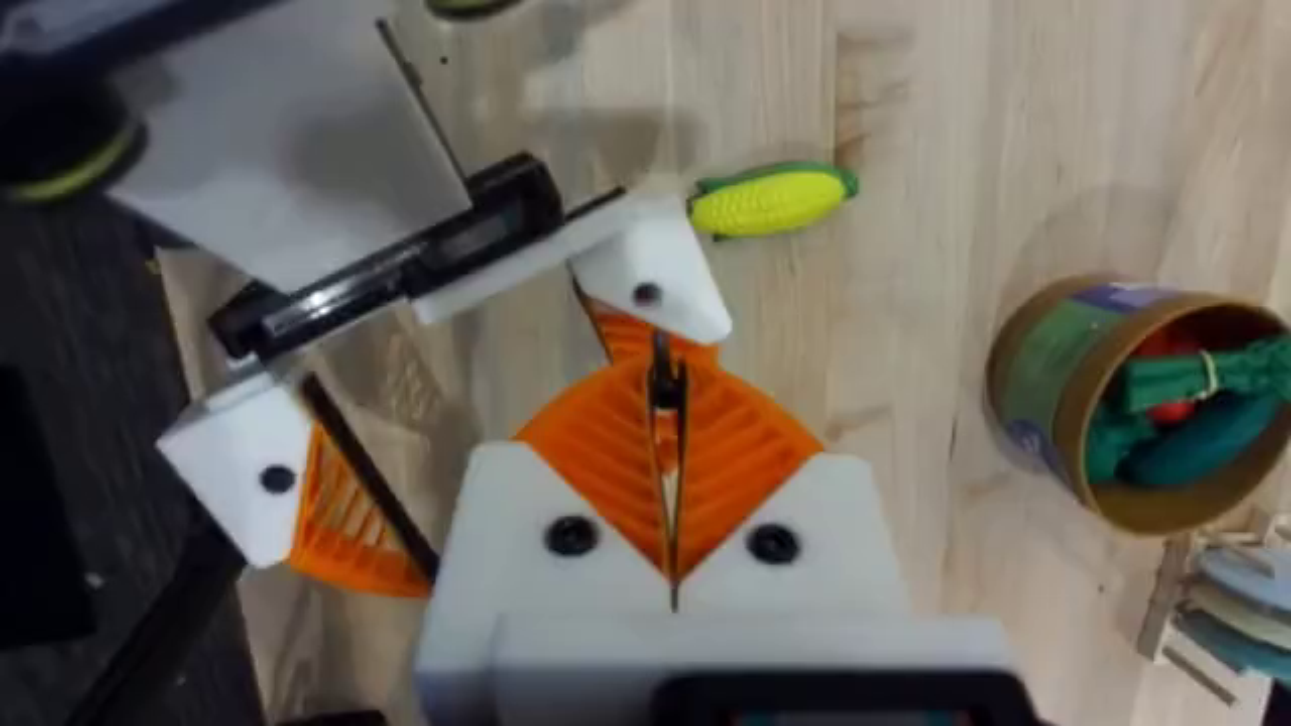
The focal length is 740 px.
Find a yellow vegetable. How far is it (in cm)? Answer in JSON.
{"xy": [771, 200], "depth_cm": 39.1}
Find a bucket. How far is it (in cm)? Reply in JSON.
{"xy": [1130, 406], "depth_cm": 39.3}
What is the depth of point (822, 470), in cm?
16.1
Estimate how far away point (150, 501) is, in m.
1.233
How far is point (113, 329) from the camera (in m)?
1.151
